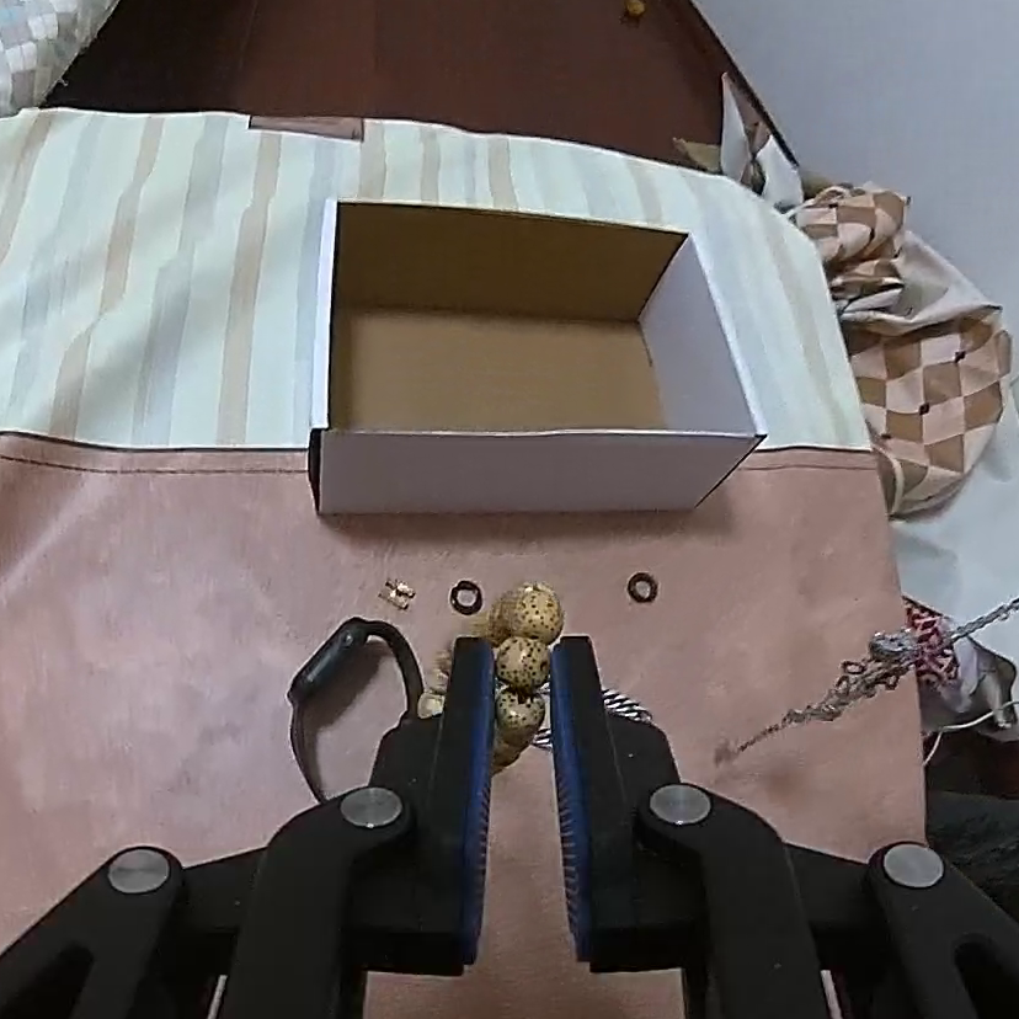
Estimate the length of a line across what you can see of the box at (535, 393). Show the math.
True size ≈ 13.8 cm
Edges: (535, 214), (535, 511)
Size in the image = 511 - 214 = 297 px
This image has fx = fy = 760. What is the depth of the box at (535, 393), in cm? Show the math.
Distance = focal length * true size / size in the image = 760 * 13.8 / 297 = 35.3 cm
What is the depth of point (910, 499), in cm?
73.2
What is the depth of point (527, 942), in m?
0.25
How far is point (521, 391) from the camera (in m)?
0.37
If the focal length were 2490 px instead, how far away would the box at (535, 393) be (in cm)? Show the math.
Distance = focal length * true size / size in the image = 2490 * 13.8 / 297 = 115.7 cm
